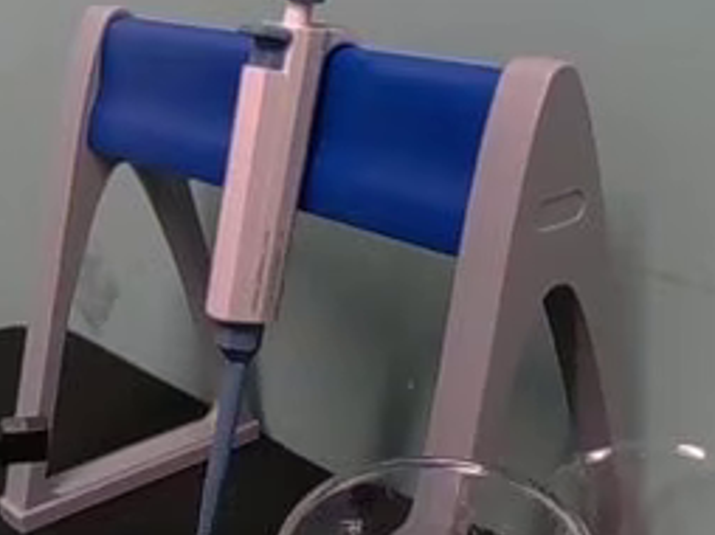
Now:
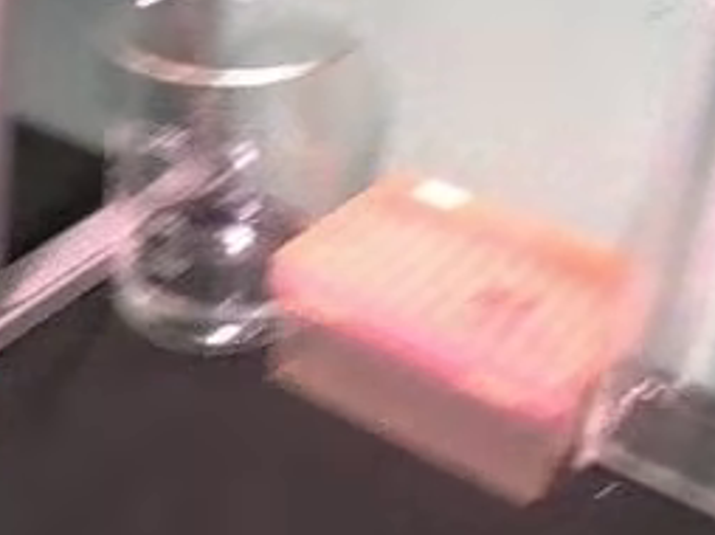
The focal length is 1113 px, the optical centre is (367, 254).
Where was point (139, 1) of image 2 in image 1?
[586, 457]
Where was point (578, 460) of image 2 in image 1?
out of view
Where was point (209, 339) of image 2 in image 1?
out of view
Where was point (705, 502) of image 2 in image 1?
out of view
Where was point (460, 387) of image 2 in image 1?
out of view
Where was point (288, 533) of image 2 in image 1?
out of view
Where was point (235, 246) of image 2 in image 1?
out of view
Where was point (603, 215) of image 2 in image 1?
out of view
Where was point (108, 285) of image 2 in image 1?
out of view
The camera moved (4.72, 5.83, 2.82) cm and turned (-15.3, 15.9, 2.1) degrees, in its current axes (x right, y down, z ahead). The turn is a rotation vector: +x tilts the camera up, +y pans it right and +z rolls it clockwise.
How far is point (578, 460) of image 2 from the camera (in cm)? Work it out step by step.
In image 1: out of view, so can't triangulate
Depth ≈ 39.3 cm
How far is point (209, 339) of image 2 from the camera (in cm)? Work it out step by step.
In image 1: out of view, so can't triangulate
Depth ≈ 42.3 cm
